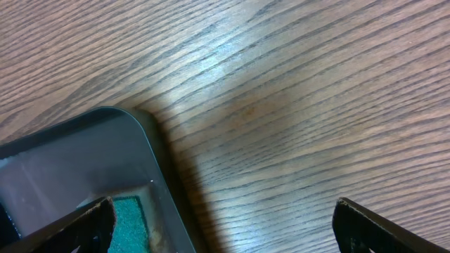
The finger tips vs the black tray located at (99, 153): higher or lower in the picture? The finger tips are lower in the picture.
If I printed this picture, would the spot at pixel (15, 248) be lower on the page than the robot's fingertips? Yes.
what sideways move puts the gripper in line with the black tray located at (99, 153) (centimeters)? Something like 10.8 cm to the left.
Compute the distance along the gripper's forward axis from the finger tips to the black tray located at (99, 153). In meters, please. Looks like 0.097 m.
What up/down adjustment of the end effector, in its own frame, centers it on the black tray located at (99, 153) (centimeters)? Shift 3.3 cm down.
